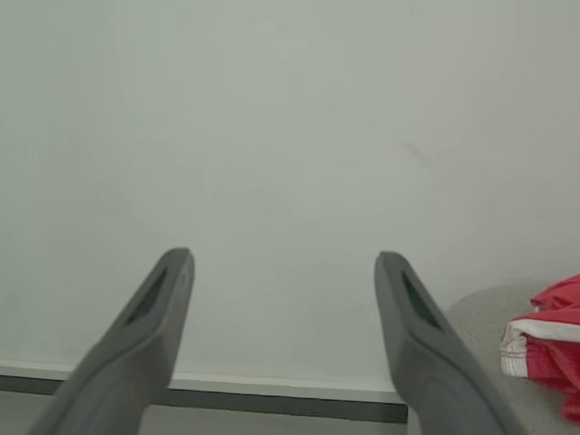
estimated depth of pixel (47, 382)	807 millimeters
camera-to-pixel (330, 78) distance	541 millimeters
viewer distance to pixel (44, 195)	662 millimeters
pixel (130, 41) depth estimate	561 millimeters
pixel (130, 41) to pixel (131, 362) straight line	563 millimeters
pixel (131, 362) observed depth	77 millimeters
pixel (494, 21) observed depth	492 millimeters
